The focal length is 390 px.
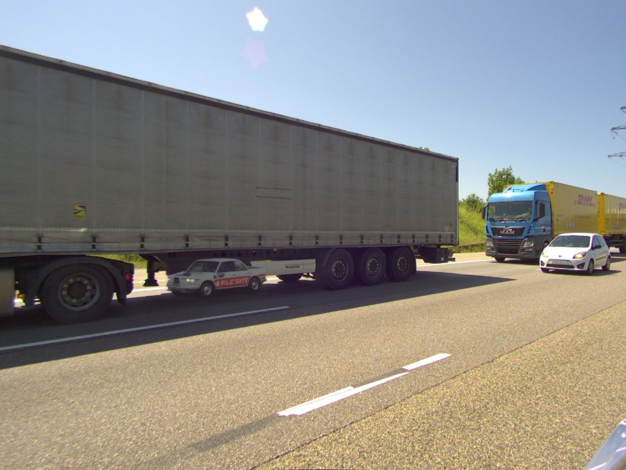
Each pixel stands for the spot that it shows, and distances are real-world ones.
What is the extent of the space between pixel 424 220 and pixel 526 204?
36.2ft

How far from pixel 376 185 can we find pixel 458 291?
3.40 m

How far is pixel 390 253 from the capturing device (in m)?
11.4

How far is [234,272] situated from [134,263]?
6.16 ft

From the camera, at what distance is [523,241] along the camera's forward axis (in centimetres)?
1803

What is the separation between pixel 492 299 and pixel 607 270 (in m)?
9.65

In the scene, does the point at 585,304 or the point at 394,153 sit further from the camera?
the point at 394,153

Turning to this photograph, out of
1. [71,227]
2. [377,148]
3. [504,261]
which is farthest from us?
[504,261]

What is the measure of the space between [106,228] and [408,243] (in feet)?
26.5

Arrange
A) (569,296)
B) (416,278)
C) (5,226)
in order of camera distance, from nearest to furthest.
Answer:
(5,226) → (569,296) → (416,278)

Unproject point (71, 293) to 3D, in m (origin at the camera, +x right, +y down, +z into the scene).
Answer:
(-3.92, 0.92, 6.40)

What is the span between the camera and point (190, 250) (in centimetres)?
770

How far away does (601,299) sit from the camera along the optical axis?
8306 millimetres

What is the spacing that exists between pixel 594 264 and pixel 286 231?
39.0 feet

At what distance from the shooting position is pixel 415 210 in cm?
1174

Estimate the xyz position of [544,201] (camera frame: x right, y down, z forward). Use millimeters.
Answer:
(10646, -1466, 17592)

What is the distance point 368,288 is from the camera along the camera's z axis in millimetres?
9979

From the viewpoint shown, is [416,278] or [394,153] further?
[416,278]

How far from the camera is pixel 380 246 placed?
1163cm

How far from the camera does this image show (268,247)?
8.44 m

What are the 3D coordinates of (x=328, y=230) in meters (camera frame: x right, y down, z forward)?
(0.38, -0.11, 9.47)

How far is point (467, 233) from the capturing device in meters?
35.6

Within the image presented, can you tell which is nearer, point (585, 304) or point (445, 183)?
point (585, 304)
